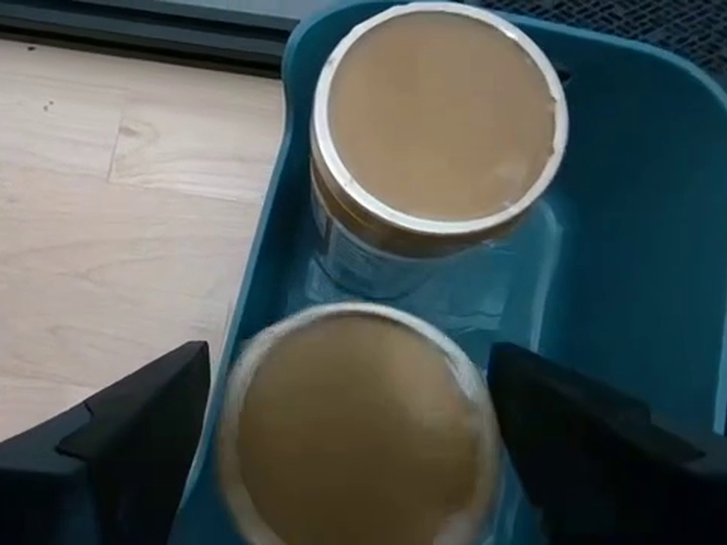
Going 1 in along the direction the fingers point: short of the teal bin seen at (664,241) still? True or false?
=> true
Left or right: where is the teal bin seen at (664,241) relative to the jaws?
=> right
